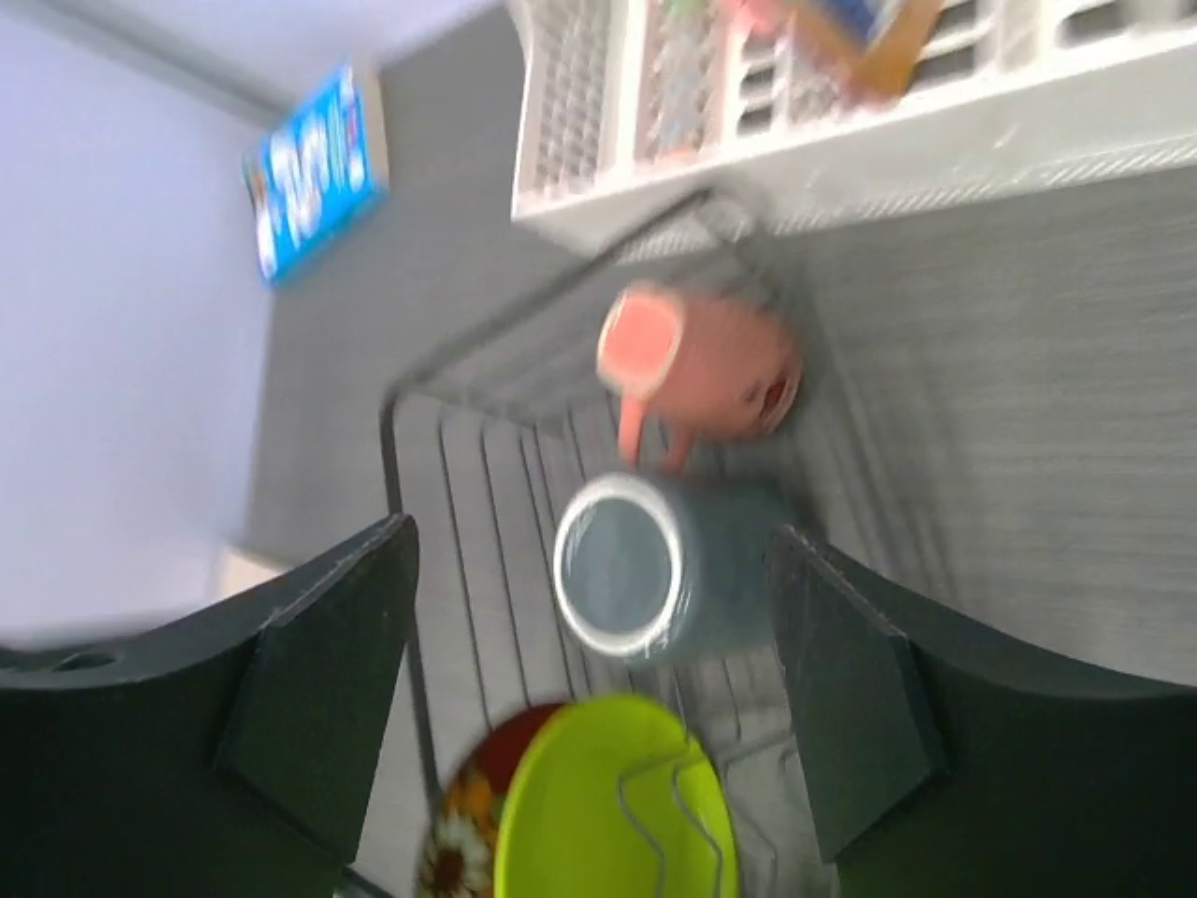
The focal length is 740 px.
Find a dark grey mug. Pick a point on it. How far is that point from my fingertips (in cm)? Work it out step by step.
Where the fingertips would meet: pixel (587, 536), depth: about 14.9 cm
Dark grey mug: pixel (659, 556), depth: about 29.4 cm
Forward = object depth - fingertip depth = 29.4 - 14.9 = 14.5 cm
Right of the fingertips: about 2.6 cm
Down from the fingertips: about 2.6 cm
Total distance = sqrt(forward^2 + right^2 + down^2) = sqrt(14.5^2 + 2.6^2 + 2.6^2) = 15.0 cm
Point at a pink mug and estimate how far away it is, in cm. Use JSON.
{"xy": [707, 363], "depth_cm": 31.0}
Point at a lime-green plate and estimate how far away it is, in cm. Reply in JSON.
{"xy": [567, 840], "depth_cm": 30.8}
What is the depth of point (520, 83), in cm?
55.2
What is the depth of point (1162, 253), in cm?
29.1
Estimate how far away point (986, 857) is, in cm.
6.8
